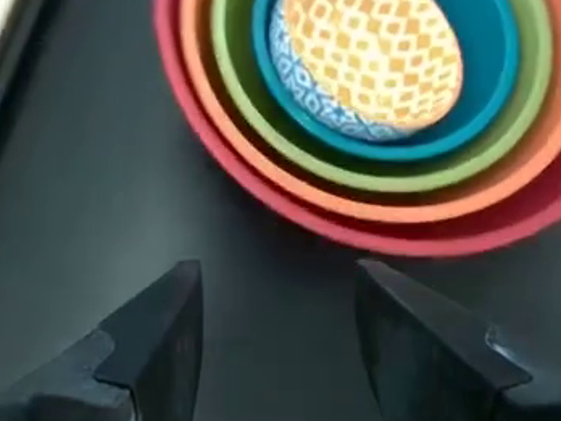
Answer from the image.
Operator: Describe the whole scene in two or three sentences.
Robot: A stack of nested, brightly coloured bowls sits on a dark surface, partly cut off by the top and right of the photo. A smaller patterned bowl rests inside the innermost one. Two dark gripper fingers reach in from the bottom edge.
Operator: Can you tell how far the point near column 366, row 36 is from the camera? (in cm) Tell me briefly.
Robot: The point near column 366, row 36 sits about 27.9 cm away.
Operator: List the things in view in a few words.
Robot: Nested bowls, a patterned bowl, gripper fingers, dark surface
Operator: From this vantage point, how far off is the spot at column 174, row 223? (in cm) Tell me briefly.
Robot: Estimated at 31.7 cm.
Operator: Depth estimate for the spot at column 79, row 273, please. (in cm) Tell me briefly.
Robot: Approximately 30.2 cm.
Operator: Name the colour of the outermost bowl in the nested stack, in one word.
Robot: Red
